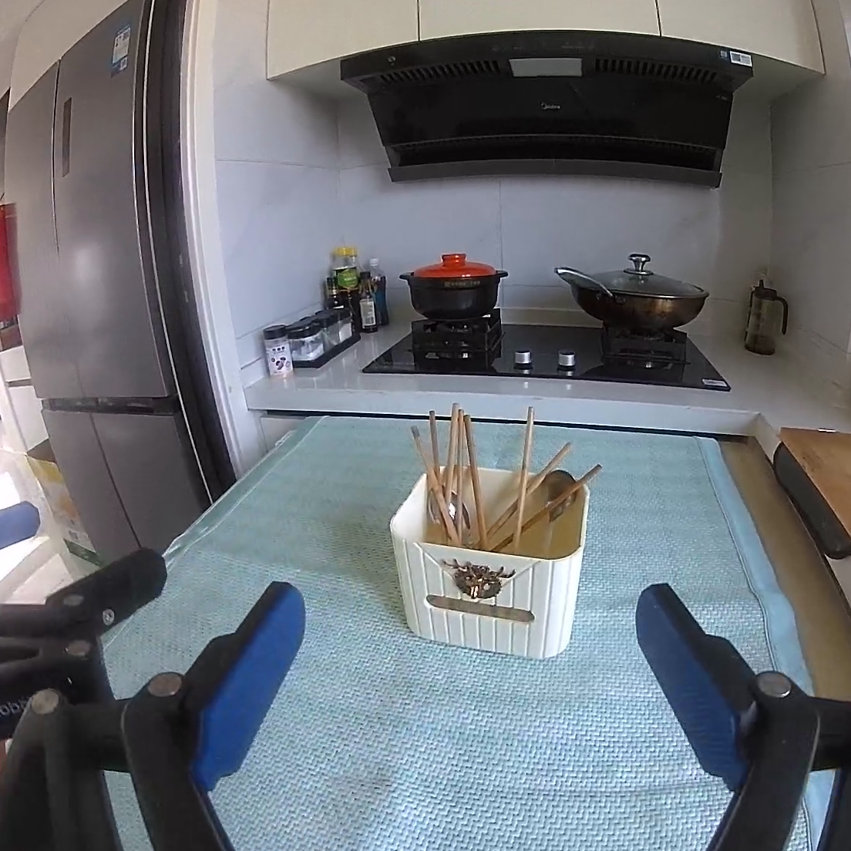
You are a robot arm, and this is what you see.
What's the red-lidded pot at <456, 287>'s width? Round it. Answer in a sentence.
The span of the red-lidded pot at <456, 287> from edge to edge is 20 cm.
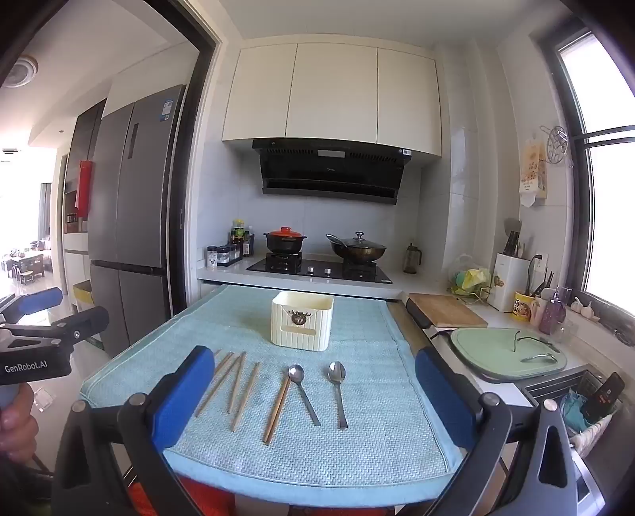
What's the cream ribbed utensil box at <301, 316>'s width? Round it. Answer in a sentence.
The span of the cream ribbed utensil box at <301, 316> from edge to edge is 16 cm.
